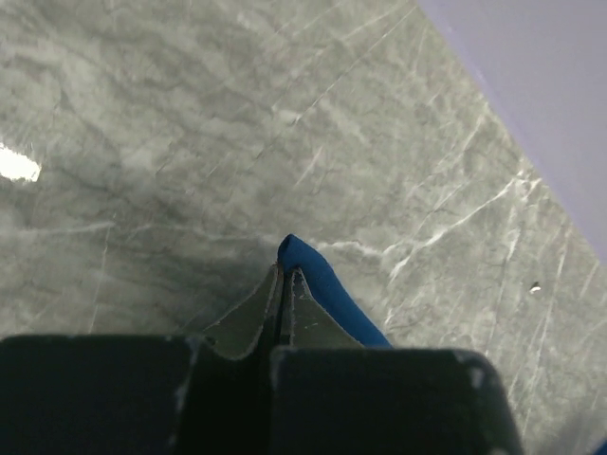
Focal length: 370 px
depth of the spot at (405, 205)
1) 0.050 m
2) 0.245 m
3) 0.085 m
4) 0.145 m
2

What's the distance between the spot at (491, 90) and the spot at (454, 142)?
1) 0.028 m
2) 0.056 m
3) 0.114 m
2

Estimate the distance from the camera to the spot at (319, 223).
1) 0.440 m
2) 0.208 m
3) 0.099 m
2

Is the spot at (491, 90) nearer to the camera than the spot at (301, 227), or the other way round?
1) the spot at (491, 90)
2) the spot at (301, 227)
2

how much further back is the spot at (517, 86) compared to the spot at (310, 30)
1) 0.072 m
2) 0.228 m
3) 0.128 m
1

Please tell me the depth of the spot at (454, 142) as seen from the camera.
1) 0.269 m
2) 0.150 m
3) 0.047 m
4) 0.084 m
1

